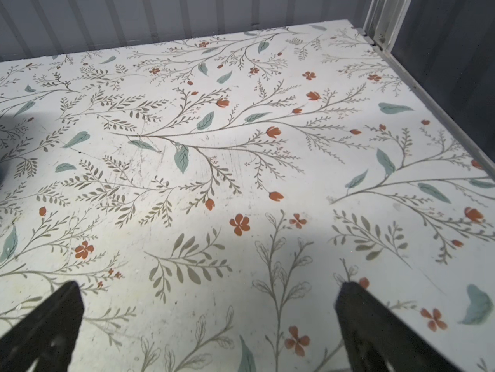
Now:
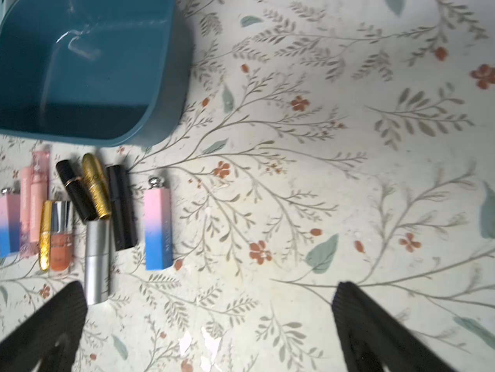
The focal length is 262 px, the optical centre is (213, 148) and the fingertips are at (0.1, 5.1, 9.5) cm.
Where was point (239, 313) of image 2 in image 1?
out of view
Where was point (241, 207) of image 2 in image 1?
out of view
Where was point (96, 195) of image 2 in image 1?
out of view
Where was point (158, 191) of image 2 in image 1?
out of view
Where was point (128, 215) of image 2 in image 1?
out of view
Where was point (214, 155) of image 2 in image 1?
out of view
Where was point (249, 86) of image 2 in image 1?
[39, 230]
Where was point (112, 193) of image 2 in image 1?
out of view
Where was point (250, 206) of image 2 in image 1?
out of view
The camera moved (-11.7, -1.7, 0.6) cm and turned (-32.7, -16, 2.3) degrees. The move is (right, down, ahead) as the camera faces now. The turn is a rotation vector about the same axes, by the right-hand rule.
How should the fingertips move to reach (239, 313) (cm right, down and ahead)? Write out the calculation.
In image 1: out of view, so can't triangulate
Estimated depth ≈ 22.4 cm
Right of the camera ≈ 2.2 cm
Down from the camera ≈ 13.1 cm
Offset = (right, down, depth) - fingertips = (2.2, 13.1, 22.4) - (0.1, 5.1, 9.5) = (2.1, 8.0, 12.9) cm
Between the fingers? no
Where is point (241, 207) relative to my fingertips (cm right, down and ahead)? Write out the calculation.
In image 1: out of view, so can't triangulate
Estimated depth ≈ 23.9 cm
Right of the camera ≈ 2.5 cm
Down from the camera ≈ 5.0 cm
Offset = (right, down, depth) - fingertips = (2.5, 5.0, 23.9) - (0.1, 5.1, 9.5) = (2.4, -0.1, 14.4) cm
Between the fingers? no
